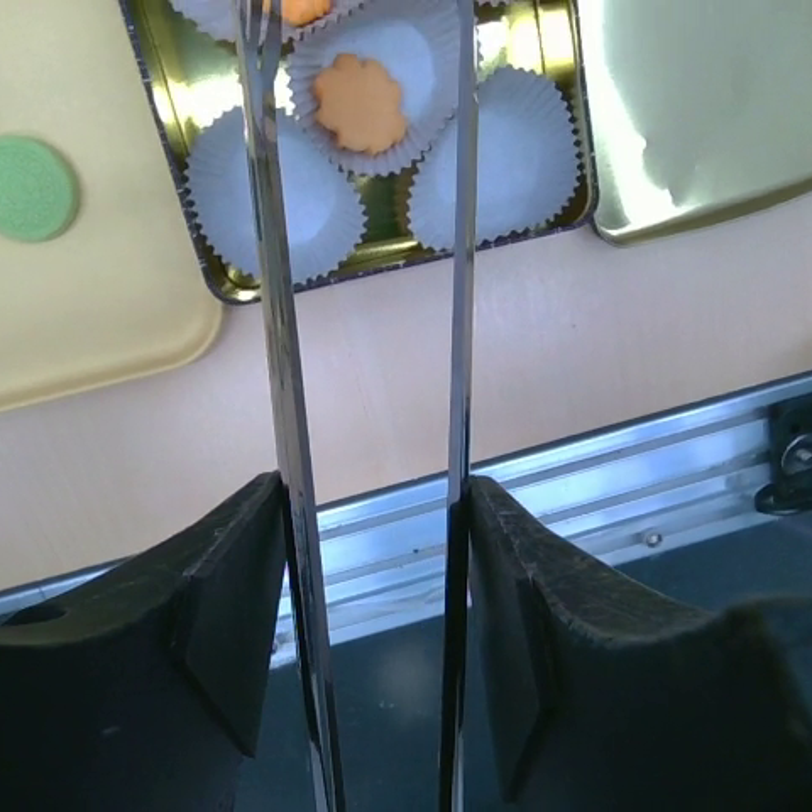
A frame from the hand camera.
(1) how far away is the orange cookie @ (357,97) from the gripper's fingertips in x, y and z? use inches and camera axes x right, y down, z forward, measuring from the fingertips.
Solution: [-0.5, -6.0, 5.2]
